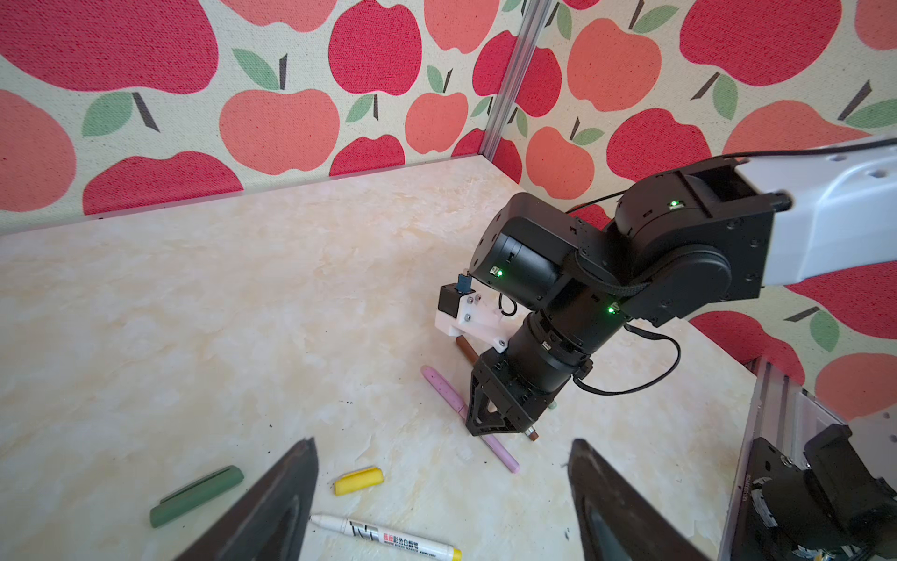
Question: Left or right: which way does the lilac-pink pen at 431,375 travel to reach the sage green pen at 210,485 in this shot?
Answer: left

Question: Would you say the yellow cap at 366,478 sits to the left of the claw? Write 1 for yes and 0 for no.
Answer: 1

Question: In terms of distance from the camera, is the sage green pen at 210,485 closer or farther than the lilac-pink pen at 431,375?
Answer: closer

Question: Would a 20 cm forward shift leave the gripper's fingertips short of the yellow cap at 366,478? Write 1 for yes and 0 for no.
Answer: 0

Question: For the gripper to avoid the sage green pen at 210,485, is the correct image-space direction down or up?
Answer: up

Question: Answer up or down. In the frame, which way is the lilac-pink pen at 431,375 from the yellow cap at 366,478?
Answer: up

